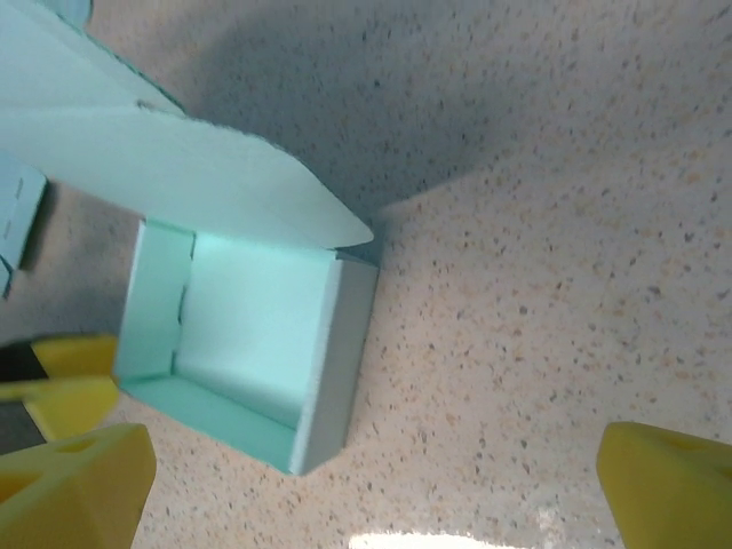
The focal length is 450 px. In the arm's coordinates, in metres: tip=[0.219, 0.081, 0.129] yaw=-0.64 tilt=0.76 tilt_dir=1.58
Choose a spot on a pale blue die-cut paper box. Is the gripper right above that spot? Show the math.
Pale blue die-cut paper box: at (247, 309)
Going straight down, the gripper lands at: (510, 385)
Offset right in the picture ≈ -0.158 m
Offset up in the picture ≈ 0.040 m
Picture right, in the arm's axes = (cos(yaw), sin(yaw)) = (cos(-0.64), sin(-0.64)) = (0.802, -0.597)
Picture up, in the arm's axes = (-sin(yaw), cos(yaw)) = (0.597, 0.802)
Move = offset right × picture right + offset up × picture up = -0.158 × (0.802, -0.597) + 0.040 × (0.597, 0.802) = (-0.103, 0.126) m
Target = tip + move = (0.219, 0.081) + (-0.103, 0.126) = (0.116, 0.207) m
Distance to move = √((-0.103)² + 0.126²) = 0.163 m
Lined up (within 0.02 m)? 0.163 ≥ 0.02, so no
